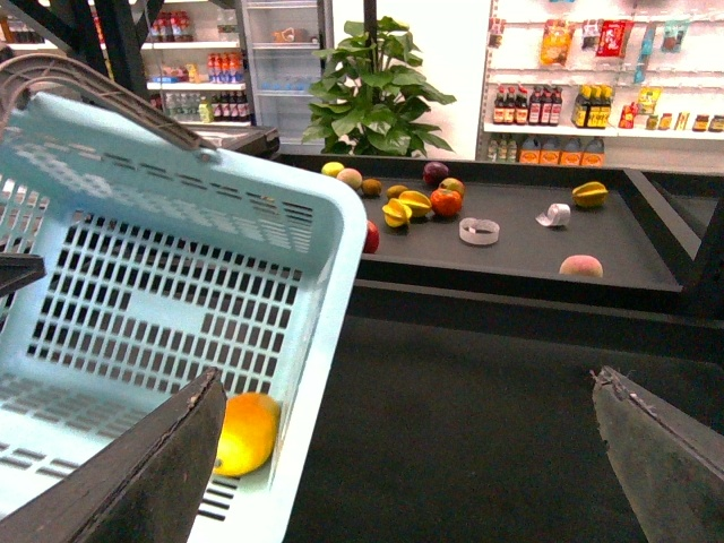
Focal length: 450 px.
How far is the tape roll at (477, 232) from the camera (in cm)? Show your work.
Real size: about 10.0 cm
Edges: (459, 229), (498, 235)
Apparent size = sqrt((498 - 459)^2 + (235 - 229)^2) = 39 px
Depth = focal length * real size / apparent size = 450 * 10.0 / 39 = 115.4 cm
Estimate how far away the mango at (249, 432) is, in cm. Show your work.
Real size: about 7.7 cm
Edges: (240, 476), (257, 393)
Apparent size = sqrt((257 - 240)^2 + (476 - 393)^2) = 85 px
Depth = focal length * real size / apparent size = 450 * 7.7 / 85 = 40.8 cm
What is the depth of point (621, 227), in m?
1.201
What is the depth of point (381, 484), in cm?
55.1
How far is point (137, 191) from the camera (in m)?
0.390
